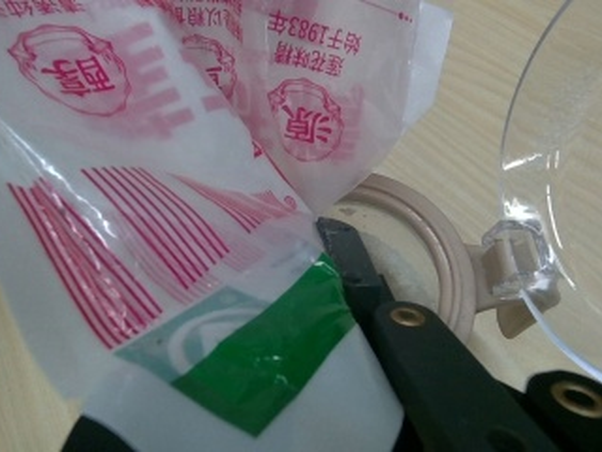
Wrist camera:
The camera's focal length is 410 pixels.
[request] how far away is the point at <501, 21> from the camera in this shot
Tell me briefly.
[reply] 11.3 in, roughly.
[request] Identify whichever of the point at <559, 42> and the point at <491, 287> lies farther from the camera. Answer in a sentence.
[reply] The point at <491, 287> is further.
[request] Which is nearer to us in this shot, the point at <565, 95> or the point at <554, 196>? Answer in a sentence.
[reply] The point at <565, 95> sits closer.
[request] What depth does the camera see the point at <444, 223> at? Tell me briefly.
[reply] Maybe 4.6 in.
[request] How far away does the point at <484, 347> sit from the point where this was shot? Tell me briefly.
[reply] Roughly 7.8 in from the viewpoint.
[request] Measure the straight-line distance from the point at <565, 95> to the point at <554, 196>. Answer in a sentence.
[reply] The distance is about 5.7 in.
